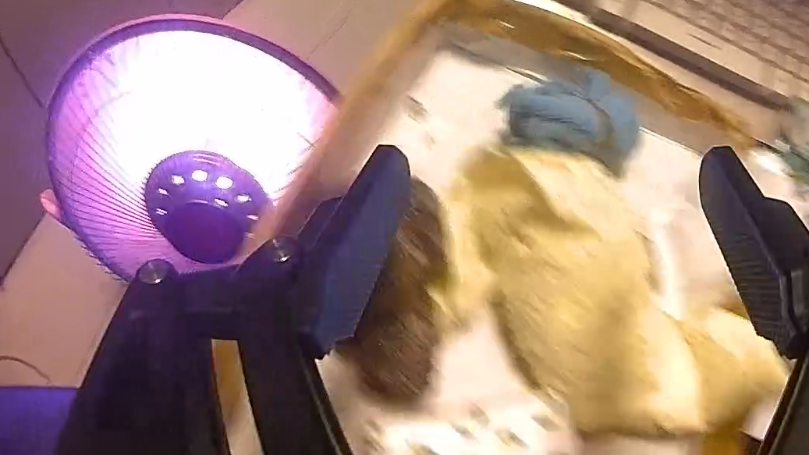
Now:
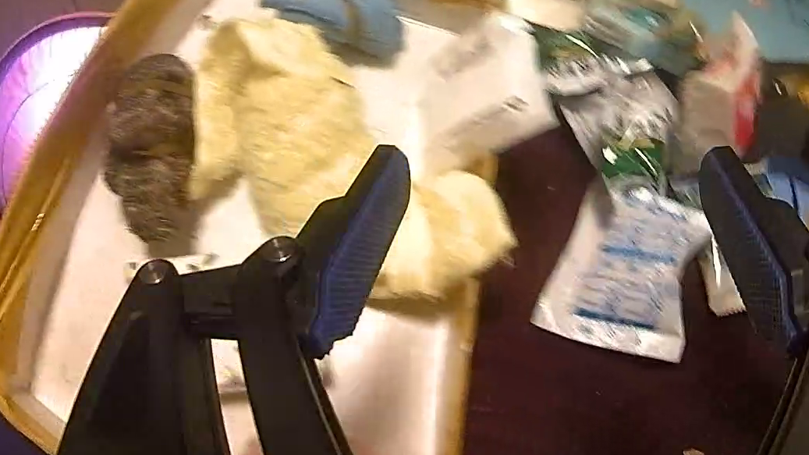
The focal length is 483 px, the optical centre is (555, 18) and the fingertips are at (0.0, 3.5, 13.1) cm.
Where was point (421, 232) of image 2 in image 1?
[688, 371]
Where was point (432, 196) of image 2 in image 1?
[698, 335]
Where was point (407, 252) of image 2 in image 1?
[681, 394]
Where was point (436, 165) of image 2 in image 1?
[696, 302]
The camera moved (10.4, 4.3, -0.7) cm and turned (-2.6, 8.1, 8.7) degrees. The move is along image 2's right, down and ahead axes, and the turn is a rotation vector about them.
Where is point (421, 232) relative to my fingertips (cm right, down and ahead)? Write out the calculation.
Same point in image 1: (688, 371)
Lens distortion: too large to triangulate
Depth by eye ≈ 16.6 cm
Right of the camera ≈ -5.1 cm
Down from the camera ≈ 8.1 cm
Offset = (right, down, depth) − fingertips = (-5.1, 8.1, 16.6) − (0.0, 3.5, 13.1) = (-5.1, 4.6, 3.5) cm
Between the fingers? no
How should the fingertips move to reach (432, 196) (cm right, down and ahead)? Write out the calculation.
Same point in image 1: (698, 335)
Lens distortion: too large to triangulate
Depth by eye ≈ 18.0 cm
Right of the camera ≈ -4.9 cm
Down from the camera ≈ 7.1 cm
Offset = (right, down, depth) − fingertips = (-4.9, 7.1, 18.0) − (0.0, 3.5, 13.1) = (-4.9, 3.6, 4.9) cm
Between the fingers? no
